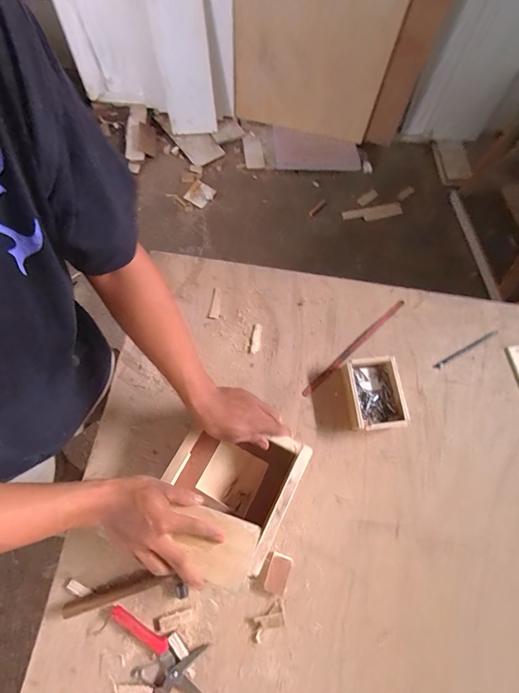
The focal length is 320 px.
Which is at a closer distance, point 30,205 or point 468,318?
point 30,205

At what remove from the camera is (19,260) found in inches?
11.51

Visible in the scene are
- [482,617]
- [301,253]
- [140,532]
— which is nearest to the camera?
[140,532]

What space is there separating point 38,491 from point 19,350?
17.0 centimetres

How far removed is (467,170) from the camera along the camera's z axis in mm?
1816

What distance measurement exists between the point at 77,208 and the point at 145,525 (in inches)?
15.58

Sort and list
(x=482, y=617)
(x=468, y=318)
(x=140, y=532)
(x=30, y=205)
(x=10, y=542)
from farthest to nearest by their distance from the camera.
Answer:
(x=468, y=318)
(x=482, y=617)
(x=140, y=532)
(x=10, y=542)
(x=30, y=205)

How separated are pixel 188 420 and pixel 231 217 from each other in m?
1.38

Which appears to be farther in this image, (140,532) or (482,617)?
(482,617)

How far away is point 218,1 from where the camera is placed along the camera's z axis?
1462 millimetres

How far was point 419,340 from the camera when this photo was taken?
0.68m

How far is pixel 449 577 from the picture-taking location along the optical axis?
1.824ft

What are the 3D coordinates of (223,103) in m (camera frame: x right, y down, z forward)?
(-0.206, -1.388, 1.811)

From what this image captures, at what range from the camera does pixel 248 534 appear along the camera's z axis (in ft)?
1.60

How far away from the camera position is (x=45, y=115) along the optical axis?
22.9 cm

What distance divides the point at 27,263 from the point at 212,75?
1.93 m

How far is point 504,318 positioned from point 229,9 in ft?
6.20

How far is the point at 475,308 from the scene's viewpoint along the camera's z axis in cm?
69.6

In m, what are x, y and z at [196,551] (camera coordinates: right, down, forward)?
(-0.092, 0.295, 0.471)

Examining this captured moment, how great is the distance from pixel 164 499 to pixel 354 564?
1.133ft

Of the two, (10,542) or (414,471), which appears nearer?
(10,542)

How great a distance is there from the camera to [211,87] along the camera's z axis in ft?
5.63

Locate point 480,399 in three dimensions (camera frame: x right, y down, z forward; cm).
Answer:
(43.8, 10.5, 64.7)
